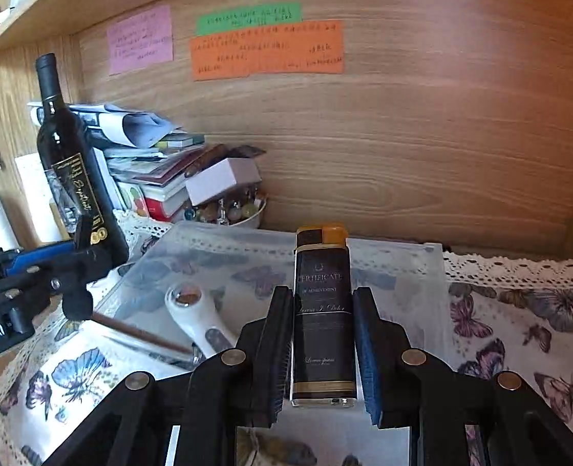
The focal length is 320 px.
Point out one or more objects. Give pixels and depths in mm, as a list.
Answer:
- amber cap (334, 235): 135 mm
- butterfly-print cloth (532, 332): 218 mm
- brown stick (143, 335): 218 mm
- box (235, 255): 376 mm

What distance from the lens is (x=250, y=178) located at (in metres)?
0.393

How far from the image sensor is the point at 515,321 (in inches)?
9.22

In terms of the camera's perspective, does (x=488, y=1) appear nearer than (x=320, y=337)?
No

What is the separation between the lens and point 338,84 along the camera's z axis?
0.326 m

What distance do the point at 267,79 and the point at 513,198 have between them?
336mm

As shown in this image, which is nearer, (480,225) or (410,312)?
(410,312)

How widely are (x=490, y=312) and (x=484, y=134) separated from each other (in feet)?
0.638

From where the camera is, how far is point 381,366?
7.6cm

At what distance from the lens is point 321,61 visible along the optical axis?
0.318 metres

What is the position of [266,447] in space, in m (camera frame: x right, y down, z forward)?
(-0.018, 0.149, 0.183)

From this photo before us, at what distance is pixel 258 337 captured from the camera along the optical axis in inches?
3.72

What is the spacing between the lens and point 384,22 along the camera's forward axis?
10.55 inches

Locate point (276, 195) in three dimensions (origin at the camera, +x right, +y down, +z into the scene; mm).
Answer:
(-14, -52, 430)

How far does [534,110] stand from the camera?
0.249 meters

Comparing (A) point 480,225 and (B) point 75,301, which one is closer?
(B) point 75,301

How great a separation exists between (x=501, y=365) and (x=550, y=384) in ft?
0.170

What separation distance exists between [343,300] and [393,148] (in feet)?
0.913
